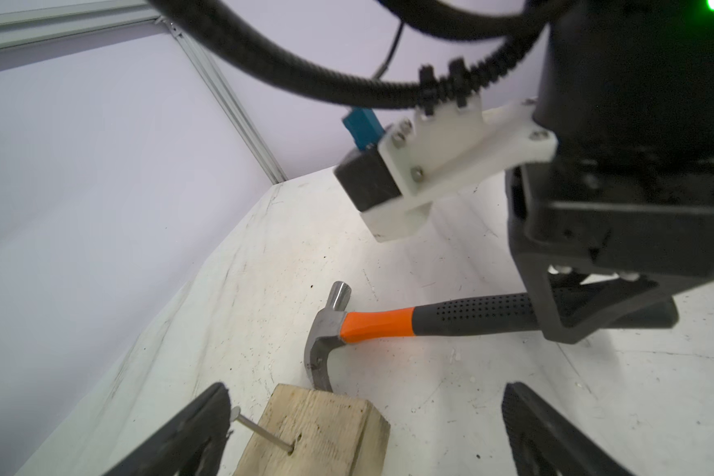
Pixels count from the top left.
Q1. Estimate the left/right move needed to align the gripper with the wooden block at (x=338, y=428). Give it in inches.
A1. 0.8 left

Q2. How far in front of the tool tip does the wooden block at (x=338, y=428) sit along the tool axis, ignoring sideways offset in inches? Just the number.
A2. 1.5

Q3. The wooden block at (x=338, y=428) relative to the end effector axis, up/down, as seen from the wrist camera in inches?
A3. 3.1 down

